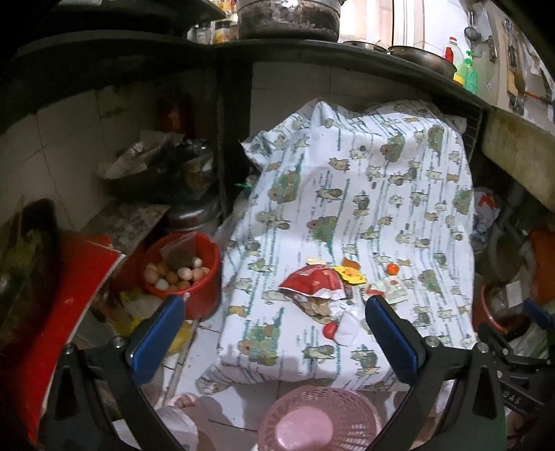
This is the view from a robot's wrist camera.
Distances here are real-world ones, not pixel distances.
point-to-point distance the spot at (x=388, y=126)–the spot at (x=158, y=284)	0.697m
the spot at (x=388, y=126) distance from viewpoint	0.406m
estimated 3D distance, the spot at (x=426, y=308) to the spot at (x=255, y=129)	0.837m
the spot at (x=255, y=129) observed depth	0.792m
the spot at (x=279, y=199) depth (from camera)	0.422m
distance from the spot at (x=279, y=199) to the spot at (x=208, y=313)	0.448m
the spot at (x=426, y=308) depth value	0.354m
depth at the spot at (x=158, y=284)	0.484m
